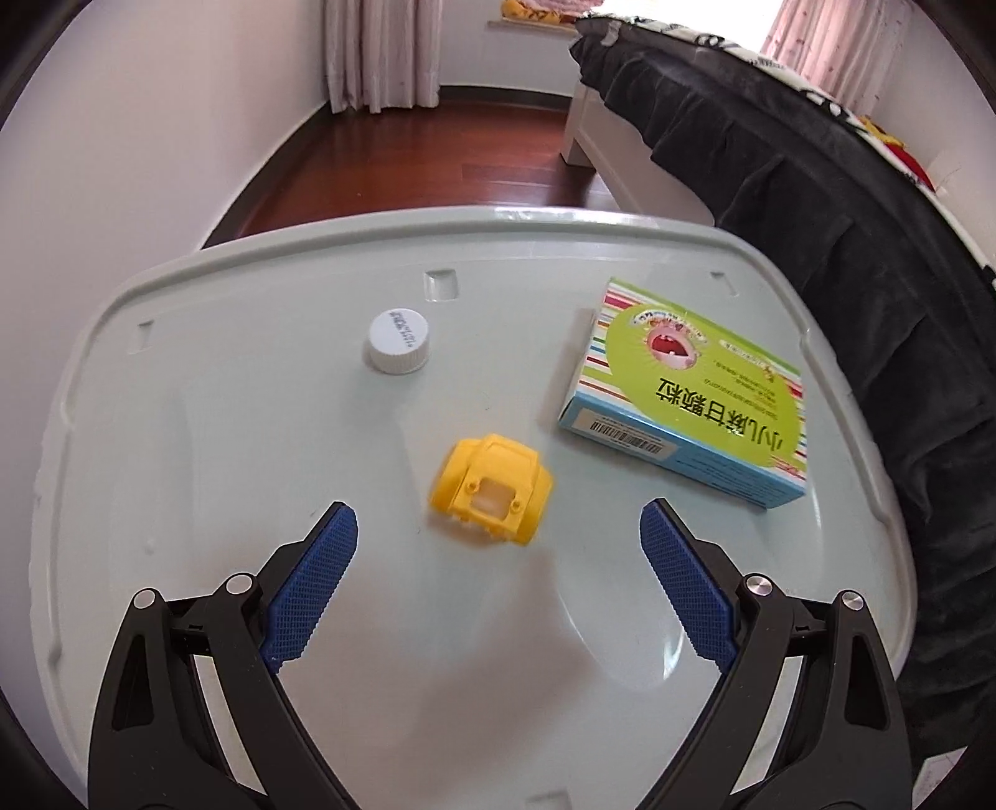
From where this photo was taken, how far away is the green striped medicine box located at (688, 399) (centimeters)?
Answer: about 16.6 centimeters
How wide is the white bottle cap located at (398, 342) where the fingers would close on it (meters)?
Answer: about 0.032 meters
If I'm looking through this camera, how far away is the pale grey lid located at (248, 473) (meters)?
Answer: about 0.153 meters
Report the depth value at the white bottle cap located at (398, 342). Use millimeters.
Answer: about 179 millimeters
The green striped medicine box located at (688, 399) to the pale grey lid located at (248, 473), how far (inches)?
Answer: about 8.4 inches
